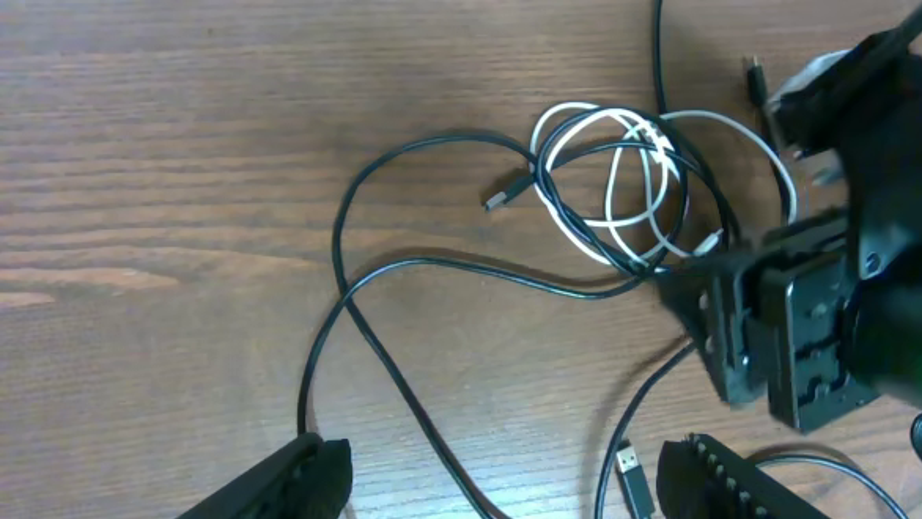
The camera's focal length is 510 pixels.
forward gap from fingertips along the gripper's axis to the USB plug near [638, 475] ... 14 cm
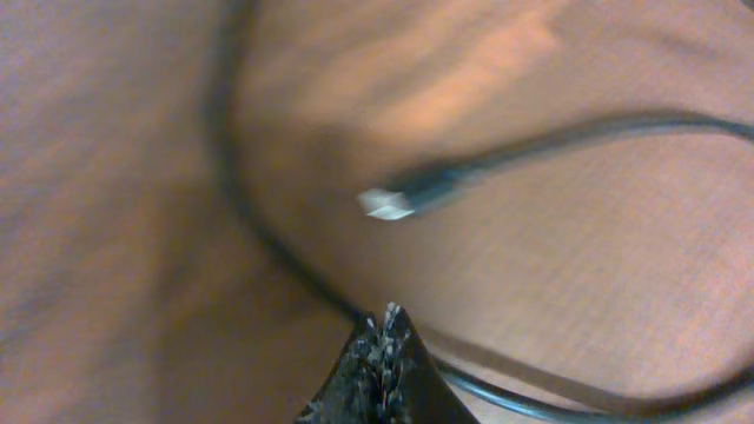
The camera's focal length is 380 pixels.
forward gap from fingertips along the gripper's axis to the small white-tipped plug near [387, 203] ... 4 cm
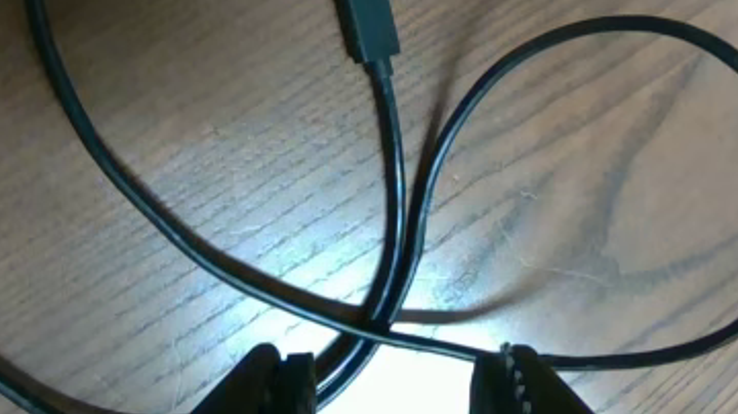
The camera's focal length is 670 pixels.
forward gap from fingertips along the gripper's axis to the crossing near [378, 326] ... 9 cm
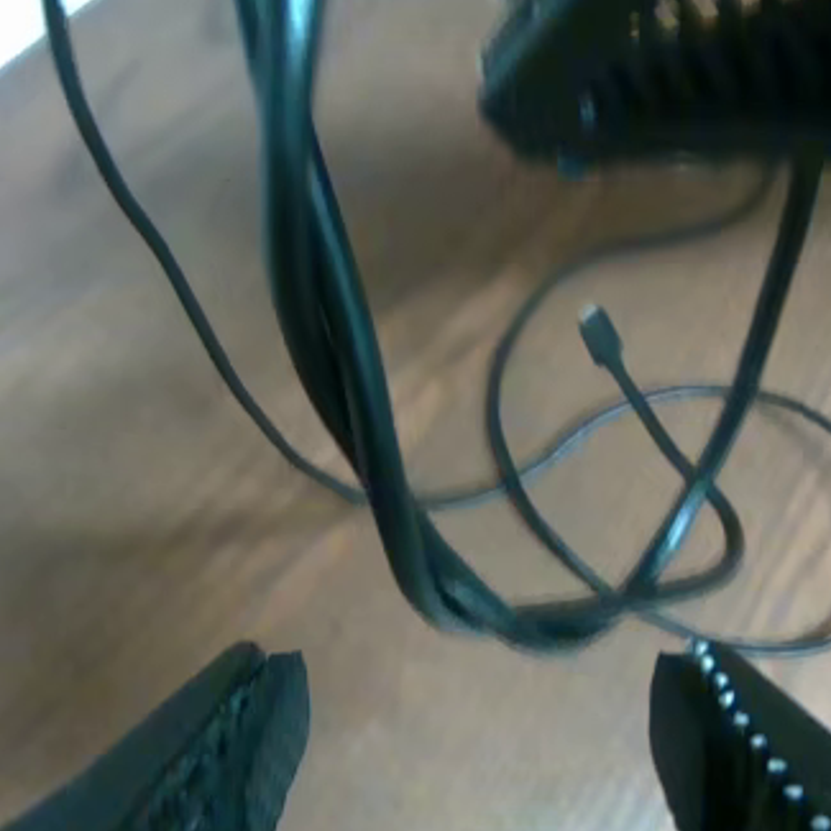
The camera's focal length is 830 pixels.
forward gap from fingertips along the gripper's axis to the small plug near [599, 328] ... 31 cm
